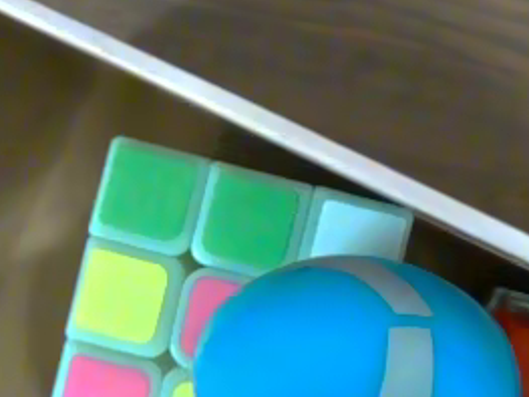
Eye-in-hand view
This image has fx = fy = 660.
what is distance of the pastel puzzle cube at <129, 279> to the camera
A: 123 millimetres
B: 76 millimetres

A

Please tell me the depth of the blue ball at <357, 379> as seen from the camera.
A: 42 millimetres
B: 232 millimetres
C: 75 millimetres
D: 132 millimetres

C

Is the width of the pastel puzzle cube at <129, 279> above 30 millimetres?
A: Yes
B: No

B

